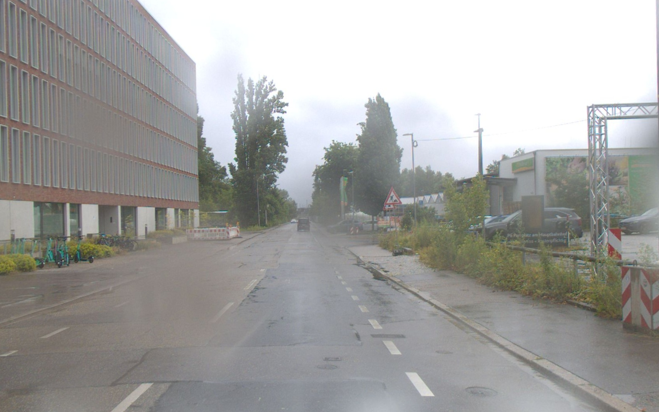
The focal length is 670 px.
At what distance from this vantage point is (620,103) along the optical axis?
13633 millimetres

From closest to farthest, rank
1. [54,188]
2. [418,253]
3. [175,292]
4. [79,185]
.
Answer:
[175,292], [418,253], [54,188], [79,185]

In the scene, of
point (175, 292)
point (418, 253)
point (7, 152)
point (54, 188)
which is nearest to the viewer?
point (175, 292)

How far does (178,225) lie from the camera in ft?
254

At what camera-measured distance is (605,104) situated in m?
13.6

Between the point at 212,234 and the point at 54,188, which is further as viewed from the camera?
the point at 212,234

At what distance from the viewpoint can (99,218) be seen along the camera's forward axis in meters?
55.6

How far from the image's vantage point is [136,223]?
6110 cm

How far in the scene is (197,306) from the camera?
45.0ft

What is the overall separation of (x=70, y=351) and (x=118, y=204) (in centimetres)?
4883

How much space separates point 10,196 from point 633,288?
35.4 meters

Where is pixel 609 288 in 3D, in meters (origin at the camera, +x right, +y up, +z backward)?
(4.53, -1.27, -10.91)

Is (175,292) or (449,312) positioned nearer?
(449,312)

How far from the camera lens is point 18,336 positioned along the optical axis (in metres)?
10.7

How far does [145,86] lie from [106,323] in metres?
56.6

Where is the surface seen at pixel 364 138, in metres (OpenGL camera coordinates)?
(3.90, 7.15, -74.56)

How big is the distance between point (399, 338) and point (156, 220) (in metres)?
61.7

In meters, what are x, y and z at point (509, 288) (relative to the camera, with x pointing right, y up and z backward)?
(4.00, -1.74, -14.95)

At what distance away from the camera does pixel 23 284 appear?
2045 centimetres

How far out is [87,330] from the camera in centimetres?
1095

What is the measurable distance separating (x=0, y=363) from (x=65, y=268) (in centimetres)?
2049

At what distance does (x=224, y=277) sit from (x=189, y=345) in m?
12.8

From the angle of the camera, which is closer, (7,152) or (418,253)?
(418,253)
